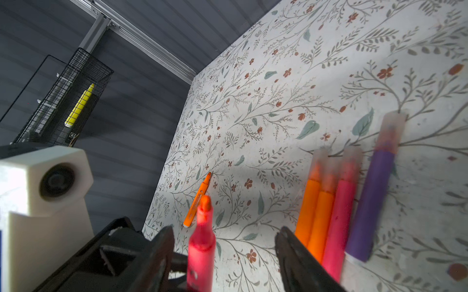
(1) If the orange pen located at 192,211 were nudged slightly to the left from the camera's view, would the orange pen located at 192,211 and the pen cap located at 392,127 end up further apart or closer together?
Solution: further apart
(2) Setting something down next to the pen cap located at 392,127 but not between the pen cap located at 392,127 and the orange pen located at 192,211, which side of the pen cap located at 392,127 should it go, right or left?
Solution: right
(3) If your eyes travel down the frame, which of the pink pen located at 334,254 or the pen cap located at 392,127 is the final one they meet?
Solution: the pink pen
